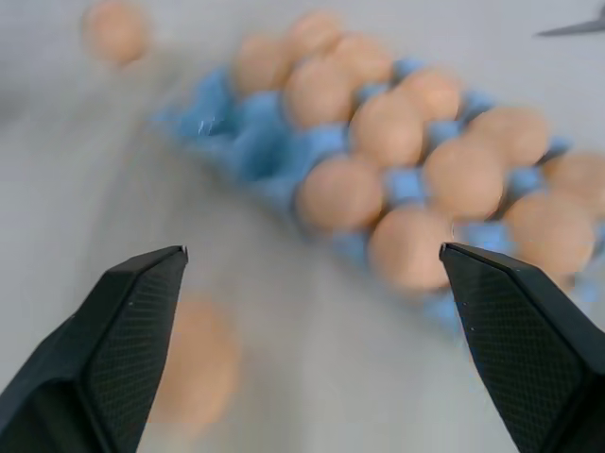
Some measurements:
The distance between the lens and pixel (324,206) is 17.3 centimeters.
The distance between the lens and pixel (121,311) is 6.5 centimeters.
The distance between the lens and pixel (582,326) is 6.1 centimeters.
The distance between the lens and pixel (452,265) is 9.9 centimeters.
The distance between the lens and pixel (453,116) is 20.6 centimeters.
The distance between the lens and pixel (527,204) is 17.2 centimeters.
